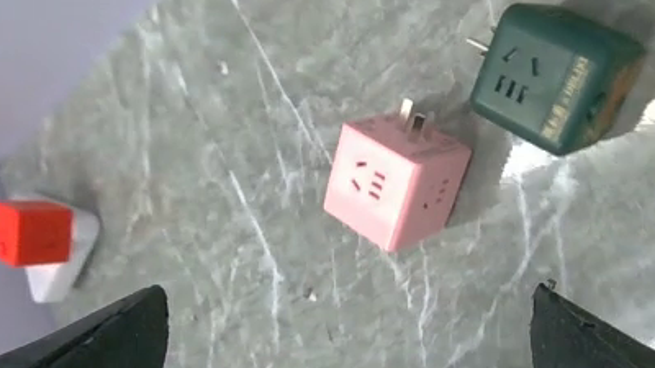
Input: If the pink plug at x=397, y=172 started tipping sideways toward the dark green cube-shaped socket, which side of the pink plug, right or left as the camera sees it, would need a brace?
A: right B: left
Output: A: right
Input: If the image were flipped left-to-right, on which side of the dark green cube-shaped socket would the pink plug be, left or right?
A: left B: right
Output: B: right
